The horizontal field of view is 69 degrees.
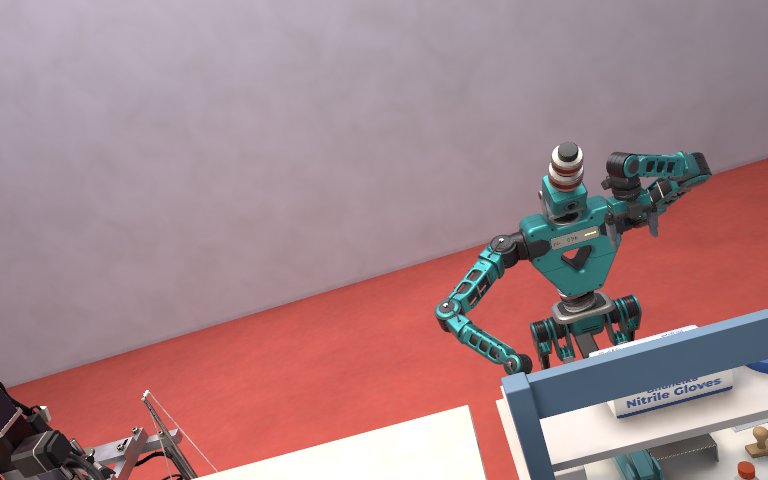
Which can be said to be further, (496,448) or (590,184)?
(590,184)

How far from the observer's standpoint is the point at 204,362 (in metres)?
4.277

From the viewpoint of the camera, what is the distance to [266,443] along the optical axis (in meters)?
3.229

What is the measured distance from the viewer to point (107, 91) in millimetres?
3938

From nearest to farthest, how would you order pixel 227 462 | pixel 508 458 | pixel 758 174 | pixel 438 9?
pixel 508 458
pixel 227 462
pixel 438 9
pixel 758 174

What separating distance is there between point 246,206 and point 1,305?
2.298 metres

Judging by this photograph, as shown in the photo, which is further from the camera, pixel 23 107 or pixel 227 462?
pixel 23 107

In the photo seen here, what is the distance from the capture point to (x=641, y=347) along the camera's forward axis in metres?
0.857

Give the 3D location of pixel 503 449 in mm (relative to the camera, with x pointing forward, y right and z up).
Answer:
(2652, 572, -1002)

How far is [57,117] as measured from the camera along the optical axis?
400.4cm

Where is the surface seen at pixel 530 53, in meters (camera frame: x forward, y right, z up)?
(3.906, 1.032, 1.314)

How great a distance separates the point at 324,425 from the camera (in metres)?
3.206

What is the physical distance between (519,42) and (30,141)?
360.9 centimetres

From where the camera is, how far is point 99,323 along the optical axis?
186.59 inches

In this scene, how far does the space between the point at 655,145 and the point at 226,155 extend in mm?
3244

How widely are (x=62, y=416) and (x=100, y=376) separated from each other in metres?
0.444

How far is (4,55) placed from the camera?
3819 millimetres

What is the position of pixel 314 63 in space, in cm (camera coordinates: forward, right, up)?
(389.5, -48.8, 124.0)

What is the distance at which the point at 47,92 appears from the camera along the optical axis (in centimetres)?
392.9

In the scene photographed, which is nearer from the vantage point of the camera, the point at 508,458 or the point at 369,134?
the point at 508,458

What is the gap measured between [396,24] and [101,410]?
11.599ft

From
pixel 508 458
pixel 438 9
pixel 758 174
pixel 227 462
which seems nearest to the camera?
pixel 508 458

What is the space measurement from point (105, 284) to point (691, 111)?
4.792 metres
